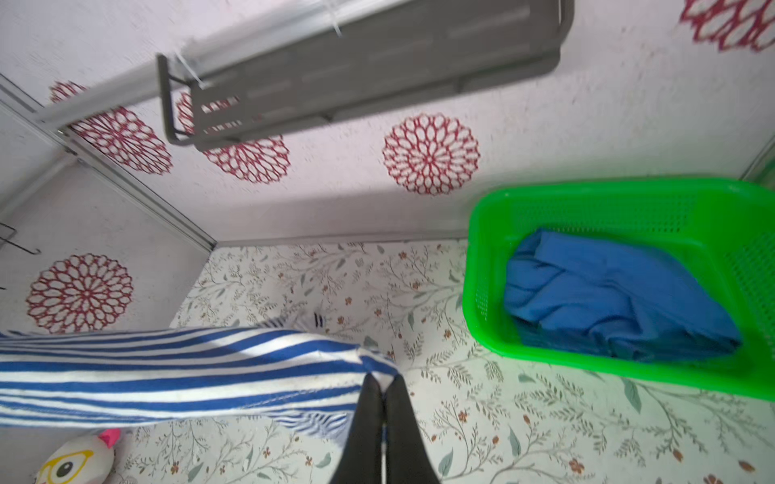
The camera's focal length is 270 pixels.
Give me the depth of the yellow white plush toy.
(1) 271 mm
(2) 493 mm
(2)
